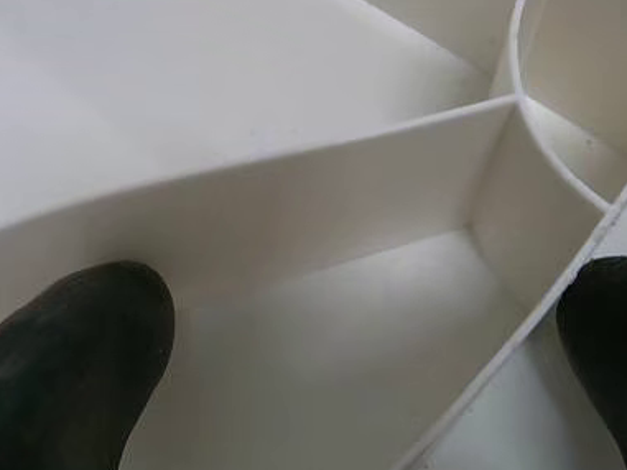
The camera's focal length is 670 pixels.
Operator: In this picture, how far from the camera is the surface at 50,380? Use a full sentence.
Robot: Relative to the camera, the surface at 50,380 sits at a depth of 6.5 centimeters.
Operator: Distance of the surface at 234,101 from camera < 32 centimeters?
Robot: Yes.
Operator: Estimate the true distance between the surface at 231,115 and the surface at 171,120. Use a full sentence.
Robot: From the surface at 231,115 to the surface at 171,120 it is 1.2 centimeters.
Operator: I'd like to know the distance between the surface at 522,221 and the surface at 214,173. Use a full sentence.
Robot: The segment joining the surface at 522,221 and the surface at 214,173 has a length of 4.5 centimeters.
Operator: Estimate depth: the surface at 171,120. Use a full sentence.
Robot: Looking through the camera, the surface at 171,120 is about 13.8 centimeters away.
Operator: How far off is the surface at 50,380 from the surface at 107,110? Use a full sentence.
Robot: The surface at 107,110 and the surface at 50,380 sit about 8.8 centimeters from each other.
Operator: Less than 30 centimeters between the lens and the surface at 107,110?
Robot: Yes.
